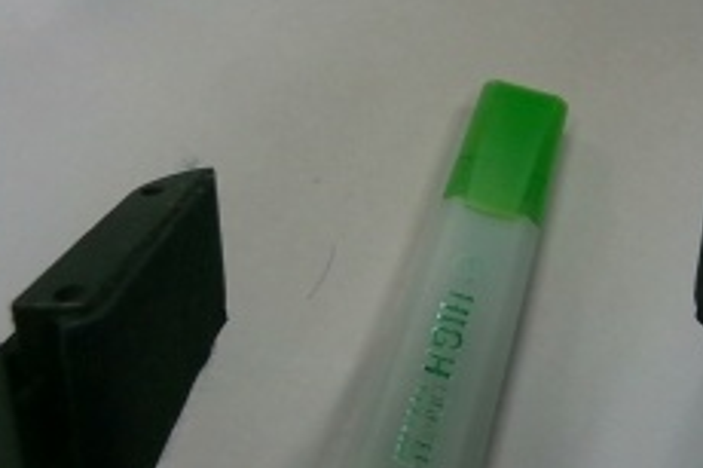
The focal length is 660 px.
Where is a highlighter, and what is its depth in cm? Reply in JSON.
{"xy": [411, 466], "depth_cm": 11.9}
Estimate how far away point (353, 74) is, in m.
0.193
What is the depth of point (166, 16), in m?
0.205
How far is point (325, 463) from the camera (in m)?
0.132
